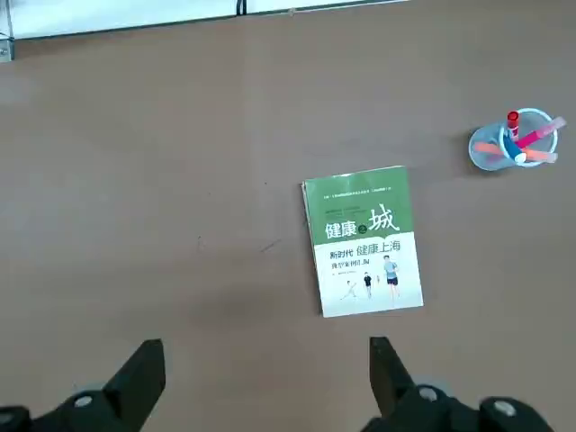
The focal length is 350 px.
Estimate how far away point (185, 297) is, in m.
0.640
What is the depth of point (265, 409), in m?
0.645
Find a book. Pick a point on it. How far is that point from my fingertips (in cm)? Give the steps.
Where the fingertips would meet: pixel (270, 339), depth ≈ 15.6 cm
Book: pixel (358, 211), depth ≈ 59.3 cm
Ahead = object depth - fingertip depth = 59.3 - 15.6 = 43.7 cm
Right of the fingertips ≈ 12.7 cm
Down from the fingertips ≈ -6.4 cm
Total distance = sqrt(ahead^2 + right^2 + down^2) = sqrt(43.7^2 + 12.7^2 + (-6.4)^2) = 46.0 cm
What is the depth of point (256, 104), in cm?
63.0
